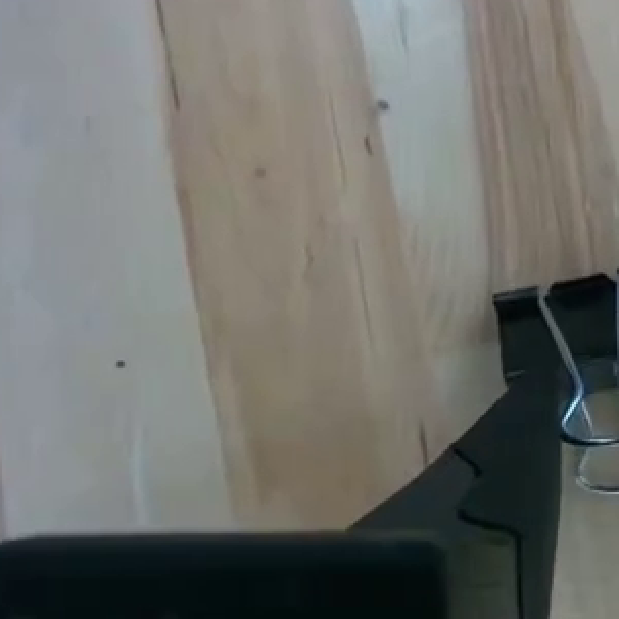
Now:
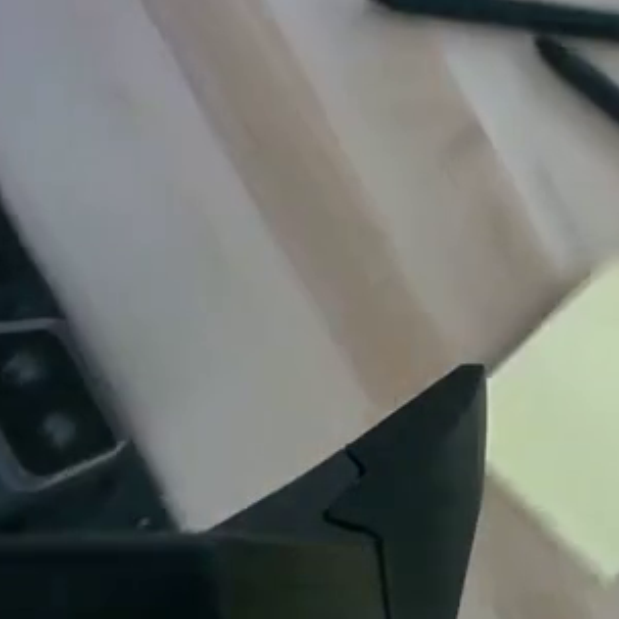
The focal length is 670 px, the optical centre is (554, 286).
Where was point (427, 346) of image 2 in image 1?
out of view
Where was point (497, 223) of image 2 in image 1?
out of view
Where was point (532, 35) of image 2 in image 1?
out of view
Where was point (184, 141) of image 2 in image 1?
out of view
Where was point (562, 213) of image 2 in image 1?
out of view
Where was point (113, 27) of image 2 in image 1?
out of view
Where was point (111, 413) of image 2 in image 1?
out of view
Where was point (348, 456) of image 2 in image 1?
on the gripper
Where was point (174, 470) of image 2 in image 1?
out of view
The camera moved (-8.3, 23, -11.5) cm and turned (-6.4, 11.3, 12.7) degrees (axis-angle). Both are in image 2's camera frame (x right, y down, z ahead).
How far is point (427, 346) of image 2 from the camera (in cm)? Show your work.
In image 1: out of view, so can't triangulate
Estimated depth: about 21.6 cm
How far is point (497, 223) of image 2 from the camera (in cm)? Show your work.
In image 1: out of view, so can't triangulate
Estimated depth: about 22.0 cm
